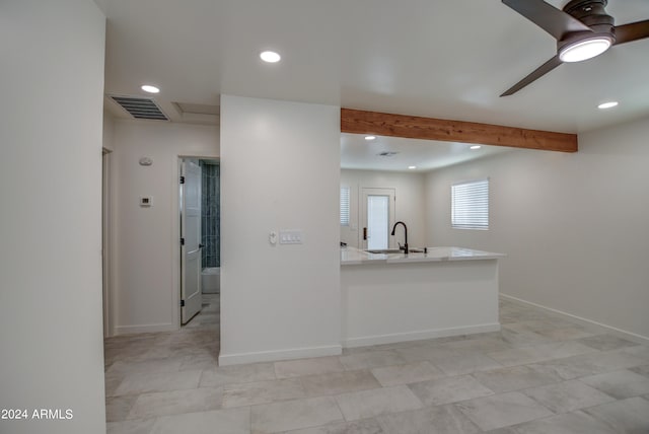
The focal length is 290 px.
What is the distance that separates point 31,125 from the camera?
44.5 inches

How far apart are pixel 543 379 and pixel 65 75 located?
12.7 feet

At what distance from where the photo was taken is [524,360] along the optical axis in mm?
2811

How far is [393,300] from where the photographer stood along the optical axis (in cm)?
327

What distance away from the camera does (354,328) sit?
10.3 feet

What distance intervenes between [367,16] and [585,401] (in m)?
3.14

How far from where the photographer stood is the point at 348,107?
2.97 m

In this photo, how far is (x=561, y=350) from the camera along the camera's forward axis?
3.03 m

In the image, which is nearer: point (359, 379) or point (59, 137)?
point (59, 137)

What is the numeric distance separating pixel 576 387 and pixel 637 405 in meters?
0.34

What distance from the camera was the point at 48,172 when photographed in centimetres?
121

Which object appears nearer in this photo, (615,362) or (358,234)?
(615,362)

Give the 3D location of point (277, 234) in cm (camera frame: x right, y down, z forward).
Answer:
(-46, 17, 280)

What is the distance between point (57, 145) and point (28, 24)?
0.46m

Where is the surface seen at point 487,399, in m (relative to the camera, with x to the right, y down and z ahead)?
(1.25, 1.40, 2.20)

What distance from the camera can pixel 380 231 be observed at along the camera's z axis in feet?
22.7

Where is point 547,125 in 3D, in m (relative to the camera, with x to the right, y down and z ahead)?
(2.72, -1.12, 3.48)

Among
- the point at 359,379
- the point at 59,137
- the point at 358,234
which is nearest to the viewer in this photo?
the point at 59,137

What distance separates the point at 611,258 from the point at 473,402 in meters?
2.86

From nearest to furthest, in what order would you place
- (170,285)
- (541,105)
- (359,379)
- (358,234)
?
(359,379) → (541,105) → (170,285) → (358,234)

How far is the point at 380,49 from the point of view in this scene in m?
1.94

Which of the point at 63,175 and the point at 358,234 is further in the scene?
the point at 358,234

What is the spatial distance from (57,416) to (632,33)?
3247mm
